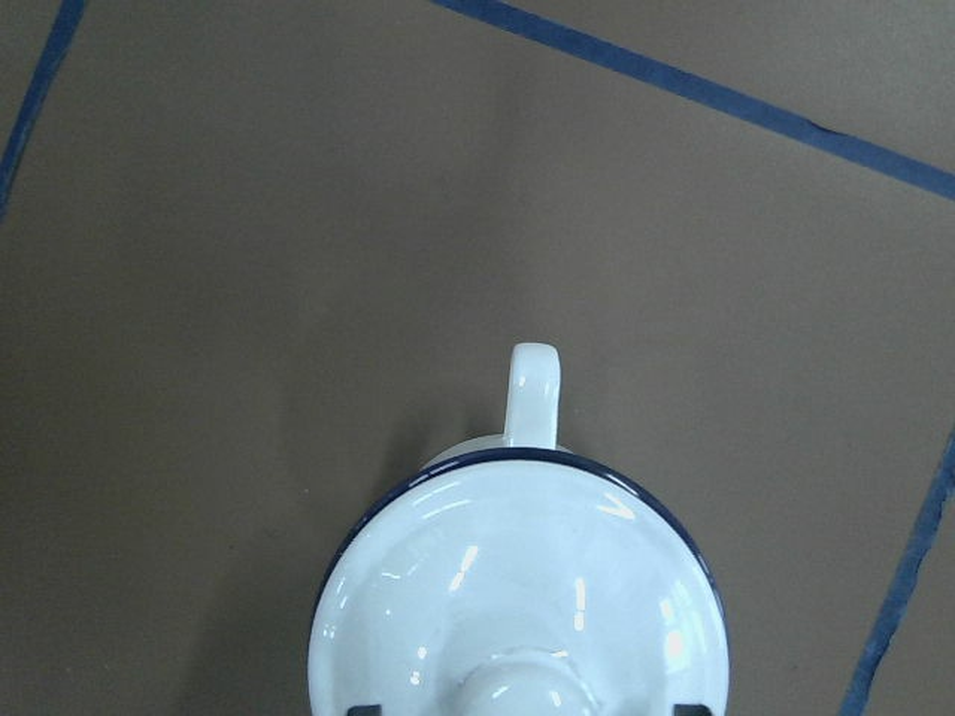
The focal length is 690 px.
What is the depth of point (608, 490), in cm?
17.0
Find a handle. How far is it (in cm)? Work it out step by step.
Position in the image: (534, 364)
Edges: (508, 393), (558, 397)
Size in pixels = √((558 - 508)² + (397 - 393)²) = 50 px
Actual size ≈ 1.5 cm
Distance from the camera = focal length × actual size / size in pixels = 690 × 1.5 / 50 = 20.7 cm
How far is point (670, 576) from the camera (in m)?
0.168
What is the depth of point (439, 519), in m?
0.170
